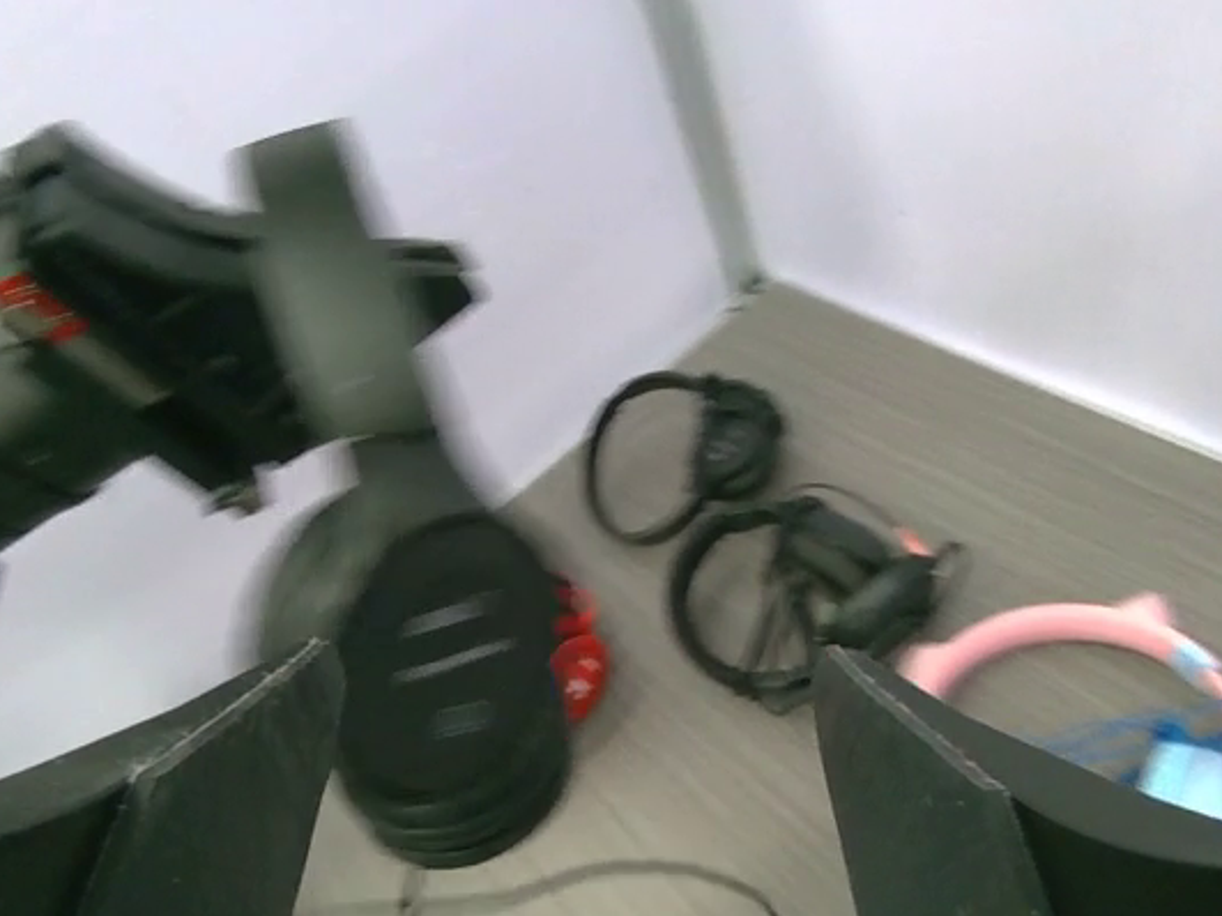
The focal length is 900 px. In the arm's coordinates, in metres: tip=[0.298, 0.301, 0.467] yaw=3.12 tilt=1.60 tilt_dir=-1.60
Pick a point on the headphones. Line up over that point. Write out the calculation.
Headphones: pixel (445, 691)
Where the gripper would land: below the picture
Error right in the picture ≈ -0.039 m
Error up in the picture ≈ 0.017 m
Picture right, in the arm's axes = (cos(yaw), sin(yaw)) = (cos(3.12), sin(3.12)) = (-1.000, 0.022)
Picture up, in the arm's axes = (-sin(yaw), cos(yaw)) = (-0.022, -1.000)
Move = error right × picture right + error up × picture up = -0.039 × (-1.000, 0.022) + 0.017 × (-0.022, -1.000) = (0.039, -0.018) m
Target = tip + move = (0.298, 0.301) + (0.039, -0.018) = (0.337, 0.283) m
Distance to move = √(0.039² + (-0.018)²) = 0.043 m
Already lined up (within 0.02 m)? 0.043 ≥ 0.02, so no
